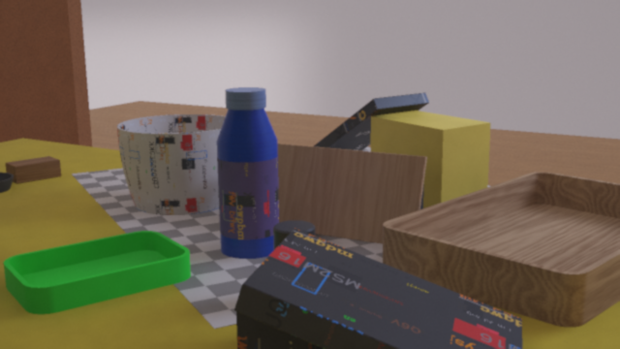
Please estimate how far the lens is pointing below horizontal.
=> 13°
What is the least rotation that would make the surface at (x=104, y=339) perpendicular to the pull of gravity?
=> 0°
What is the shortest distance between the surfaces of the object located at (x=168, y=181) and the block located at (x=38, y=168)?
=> 13.7 centimetres
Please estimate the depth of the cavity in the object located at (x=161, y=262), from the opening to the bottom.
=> 1.4 centimetres
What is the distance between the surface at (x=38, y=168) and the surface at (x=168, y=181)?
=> 22.4 centimetres
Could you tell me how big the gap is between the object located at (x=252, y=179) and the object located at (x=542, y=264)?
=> 8.4 centimetres
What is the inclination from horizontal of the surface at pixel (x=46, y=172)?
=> 90°
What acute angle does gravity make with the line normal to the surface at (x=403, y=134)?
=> 90°
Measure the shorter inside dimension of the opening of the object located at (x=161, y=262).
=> 6.8 centimetres
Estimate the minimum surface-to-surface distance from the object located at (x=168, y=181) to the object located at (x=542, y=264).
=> 19.6 centimetres
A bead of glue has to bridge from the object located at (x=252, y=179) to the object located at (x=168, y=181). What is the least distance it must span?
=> 8.0 centimetres
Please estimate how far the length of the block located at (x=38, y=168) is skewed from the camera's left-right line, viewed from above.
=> 42°
